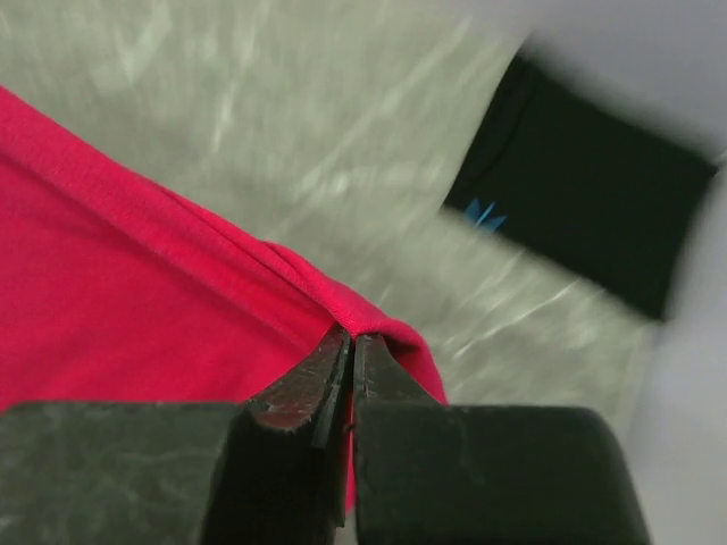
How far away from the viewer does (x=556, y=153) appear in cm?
50.5

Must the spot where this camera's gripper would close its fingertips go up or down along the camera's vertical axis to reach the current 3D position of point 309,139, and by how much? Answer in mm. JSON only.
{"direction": "up", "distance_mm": 162}

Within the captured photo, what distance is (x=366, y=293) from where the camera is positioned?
0.450m

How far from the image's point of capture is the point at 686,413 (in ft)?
1.347

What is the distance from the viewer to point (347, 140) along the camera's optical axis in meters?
0.493

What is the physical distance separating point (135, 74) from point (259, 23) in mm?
152

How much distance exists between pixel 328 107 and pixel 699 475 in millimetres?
498

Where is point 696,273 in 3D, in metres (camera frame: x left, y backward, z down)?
(-0.355, -0.481, 0.003)

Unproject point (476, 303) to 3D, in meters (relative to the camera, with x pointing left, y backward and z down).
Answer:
(-0.108, -0.463, 0.035)

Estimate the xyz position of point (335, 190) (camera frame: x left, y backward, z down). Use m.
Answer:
(0.039, -0.475, -0.085)

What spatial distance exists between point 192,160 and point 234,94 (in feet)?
0.298

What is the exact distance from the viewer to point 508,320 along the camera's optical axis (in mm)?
463

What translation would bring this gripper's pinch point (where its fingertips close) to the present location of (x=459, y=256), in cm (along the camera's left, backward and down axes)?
(-9.8, -32.5, -3.3)

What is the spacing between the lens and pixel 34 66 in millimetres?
467

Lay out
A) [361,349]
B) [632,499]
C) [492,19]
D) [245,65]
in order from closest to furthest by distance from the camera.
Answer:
[632,499] → [361,349] → [245,65] → [492,19]

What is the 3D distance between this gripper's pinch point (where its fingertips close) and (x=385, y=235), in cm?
32.5

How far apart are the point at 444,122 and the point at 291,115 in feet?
0.575

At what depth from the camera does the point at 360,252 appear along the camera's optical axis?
46.1cm

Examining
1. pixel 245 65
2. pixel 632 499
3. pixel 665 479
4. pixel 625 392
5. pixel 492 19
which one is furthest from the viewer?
pixel 492 19

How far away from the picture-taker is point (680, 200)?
1.656 ft

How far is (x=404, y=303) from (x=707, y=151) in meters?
0.416

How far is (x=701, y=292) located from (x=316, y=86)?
0.472m

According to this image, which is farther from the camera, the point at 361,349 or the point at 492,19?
the point at 492,19

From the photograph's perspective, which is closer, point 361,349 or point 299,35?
point 361,349

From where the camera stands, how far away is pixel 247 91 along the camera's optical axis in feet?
1.616

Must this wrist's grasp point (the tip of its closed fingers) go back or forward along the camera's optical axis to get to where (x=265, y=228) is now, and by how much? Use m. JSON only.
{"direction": "forward", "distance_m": 0.304}

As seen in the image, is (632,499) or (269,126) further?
(269,126)
